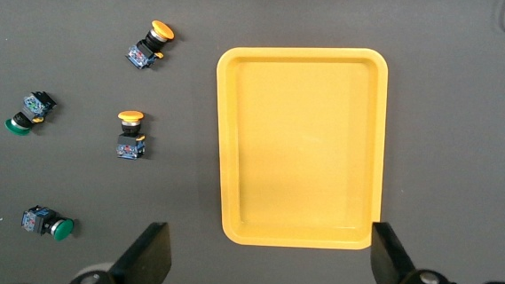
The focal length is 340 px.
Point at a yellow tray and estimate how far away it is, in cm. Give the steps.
Location: (303, 111)
Endpoints: (302, 48), (302, 246)
Size in the image = 246 - 48 = 198 px
True size ≈ 33.5 cm
Depth = focal length · true size / size in the image = 340 · 33.5 / 198 = 57.5 cm
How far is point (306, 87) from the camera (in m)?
0.566
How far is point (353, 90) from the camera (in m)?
0.561
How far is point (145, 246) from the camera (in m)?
0.127
